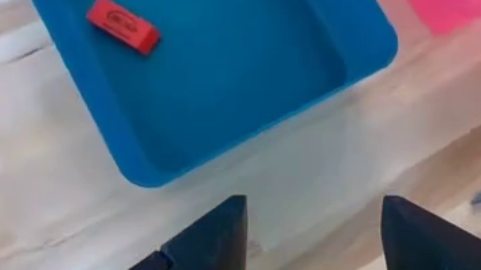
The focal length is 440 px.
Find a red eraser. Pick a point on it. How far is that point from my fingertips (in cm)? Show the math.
Where the fingertips would meet: at (323, 218), depth ≈ 11.0 cm
Red eraser: at (125, 24), depth ≈ 30.7 cm
Forward = object depth − fingertip depth = 30.7 − 11.0 = 19.7 cm
Right of the fingertips ≈ -12.1 cm
Down from the fingertips ≈ -10.2 cm
Straight-line distance = √(forward² + right² + down²) = √(19.7² + (-12.1)² + (-10.2)²) = 25.3 cm
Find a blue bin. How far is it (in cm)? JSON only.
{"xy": [251, 45], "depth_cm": 32.9}
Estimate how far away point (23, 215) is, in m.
0.289
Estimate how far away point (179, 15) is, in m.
0.324
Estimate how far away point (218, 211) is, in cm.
9.4
